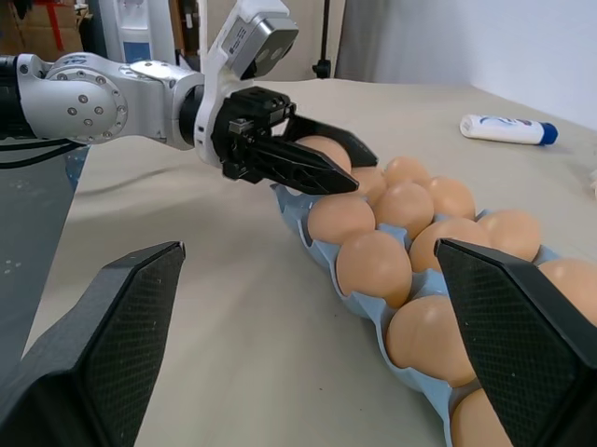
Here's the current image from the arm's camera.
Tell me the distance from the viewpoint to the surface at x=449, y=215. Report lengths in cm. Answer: Approximately 26.1 cm
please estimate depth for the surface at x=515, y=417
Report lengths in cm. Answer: Approximately 6.9 cm
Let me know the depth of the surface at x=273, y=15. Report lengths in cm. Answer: Approximately 22.0 cm
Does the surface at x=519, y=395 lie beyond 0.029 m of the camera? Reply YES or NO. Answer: YES
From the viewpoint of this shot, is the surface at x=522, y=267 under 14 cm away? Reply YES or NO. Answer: YES
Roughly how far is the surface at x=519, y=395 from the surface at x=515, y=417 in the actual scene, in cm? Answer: Approximately 0.5 cm
